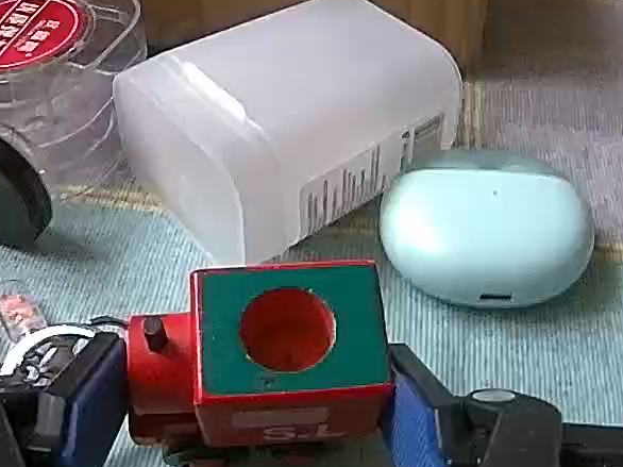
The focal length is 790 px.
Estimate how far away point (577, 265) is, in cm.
19.7
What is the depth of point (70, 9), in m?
0.25
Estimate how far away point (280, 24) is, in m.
0.23
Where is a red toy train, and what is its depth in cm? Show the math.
Pixel: (271, 365)
Endpoints: (250, 267), (263, 447)
Span in pixels = √((263 - 250)² + (447 - 267)²) = 180 px
True span ≈ 3.1 cm
Distance from the camera = focal length · true span / span in pixels = 790 · 3.1 / 180 = 13.6 cm
